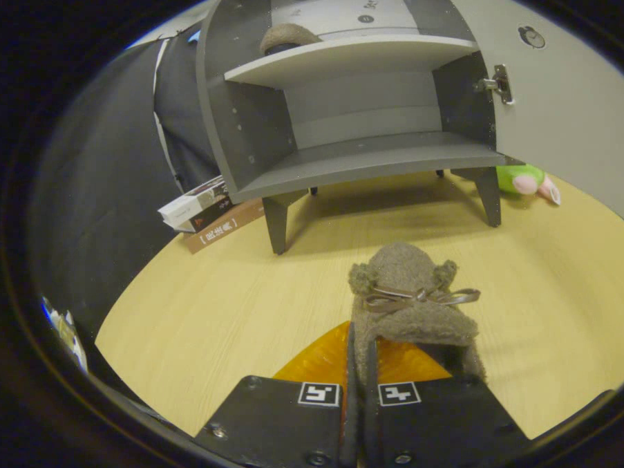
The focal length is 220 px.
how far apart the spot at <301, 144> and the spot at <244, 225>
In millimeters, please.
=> Estimated: 254 mm.
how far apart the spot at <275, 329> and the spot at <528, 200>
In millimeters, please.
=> Estimated: 516 mm.
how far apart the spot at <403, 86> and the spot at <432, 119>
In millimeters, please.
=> Estimated: 114 mm.
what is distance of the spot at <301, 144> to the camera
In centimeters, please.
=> It's about 49.0 cm away.
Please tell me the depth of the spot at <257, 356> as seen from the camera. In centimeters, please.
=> Maybe 19.6 cm.
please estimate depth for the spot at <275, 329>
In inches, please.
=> It's about 8.9 in away.
